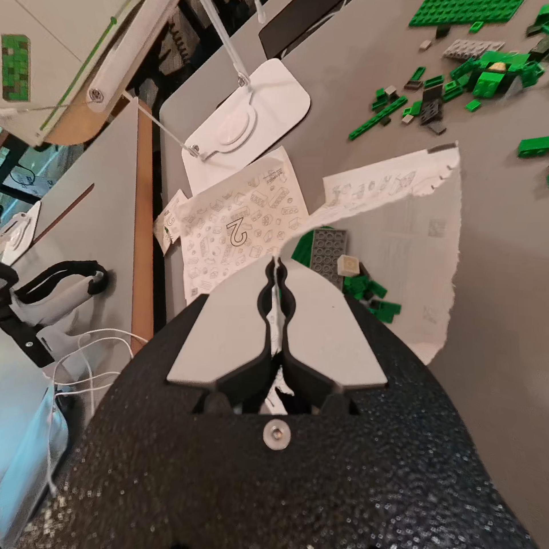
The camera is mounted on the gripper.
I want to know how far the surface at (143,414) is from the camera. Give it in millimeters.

That's 56 millimeters.

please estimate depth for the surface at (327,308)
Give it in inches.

3.5 inches or so.

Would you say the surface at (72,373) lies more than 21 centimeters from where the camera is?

yes

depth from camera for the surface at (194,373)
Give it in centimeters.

The camera is 6.5 centimeters from the surface at (194,373).

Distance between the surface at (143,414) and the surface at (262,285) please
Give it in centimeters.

It comes to 6.0 centimeters.

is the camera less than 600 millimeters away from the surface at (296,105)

yes

